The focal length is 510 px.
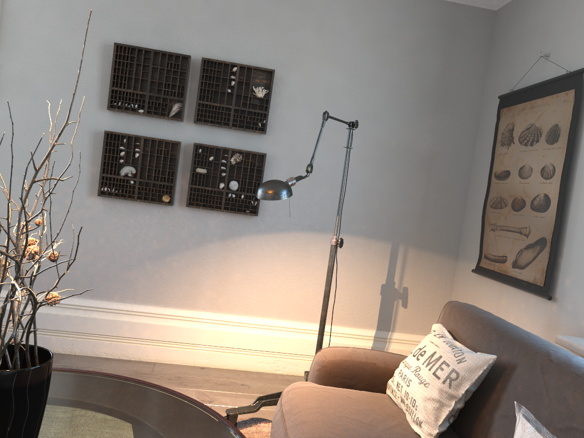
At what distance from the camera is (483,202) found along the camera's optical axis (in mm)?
3303

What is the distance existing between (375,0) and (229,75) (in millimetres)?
1100

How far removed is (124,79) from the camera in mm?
3148

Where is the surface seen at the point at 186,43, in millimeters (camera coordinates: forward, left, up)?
(3239, 678, 1102)

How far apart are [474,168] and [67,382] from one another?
2.84 m

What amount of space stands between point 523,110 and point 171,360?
265cm

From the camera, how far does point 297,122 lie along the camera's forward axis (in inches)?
132

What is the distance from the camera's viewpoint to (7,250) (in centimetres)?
110

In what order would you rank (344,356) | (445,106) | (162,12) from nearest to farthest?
(344,356) → (162,12) → (445,106)

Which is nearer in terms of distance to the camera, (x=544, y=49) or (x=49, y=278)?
(x=544, y=49)

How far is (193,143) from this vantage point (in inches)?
129

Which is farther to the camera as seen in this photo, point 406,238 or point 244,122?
point 406,238

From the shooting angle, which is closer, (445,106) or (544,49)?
(544,49)

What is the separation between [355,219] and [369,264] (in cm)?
32

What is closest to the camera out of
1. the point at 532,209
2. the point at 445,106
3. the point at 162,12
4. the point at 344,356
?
the point at 344,356

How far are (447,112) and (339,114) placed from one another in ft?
2.49

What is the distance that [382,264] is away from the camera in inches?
137

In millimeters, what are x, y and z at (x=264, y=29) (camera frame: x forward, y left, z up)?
(3294, 180, 1210)

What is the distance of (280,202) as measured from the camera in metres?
3.38

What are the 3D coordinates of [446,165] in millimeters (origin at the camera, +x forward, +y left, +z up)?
(3501, -1072, 346)

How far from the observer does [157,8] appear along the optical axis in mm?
3205

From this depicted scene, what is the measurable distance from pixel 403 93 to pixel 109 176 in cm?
200

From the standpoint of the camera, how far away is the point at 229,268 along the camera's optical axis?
3360mm
